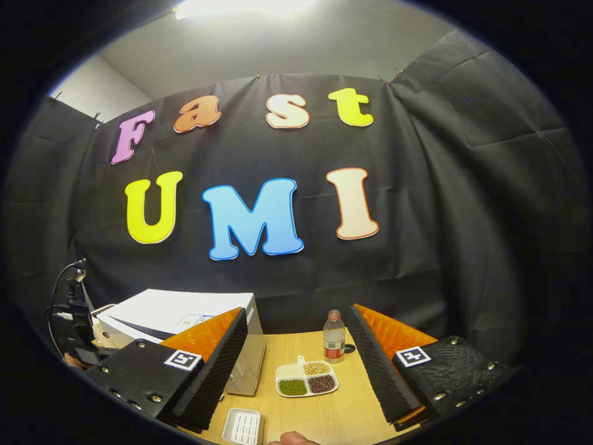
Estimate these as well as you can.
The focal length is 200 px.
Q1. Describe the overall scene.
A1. A gripper with black and orange fingers faces a light wooden table holding a bottle, a white divided tray of beans or grains, and a white box. Behind the table hangs a black curtain with large colourful letters that spell "Fast UMI".

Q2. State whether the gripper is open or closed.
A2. The gripper is open.

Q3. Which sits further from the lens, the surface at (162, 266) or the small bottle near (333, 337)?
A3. The surface at (162, 266) is further.

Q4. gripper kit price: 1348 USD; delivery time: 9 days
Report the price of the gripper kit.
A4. 1348 USD

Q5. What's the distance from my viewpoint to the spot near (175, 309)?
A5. Looks like 41.1 cm.

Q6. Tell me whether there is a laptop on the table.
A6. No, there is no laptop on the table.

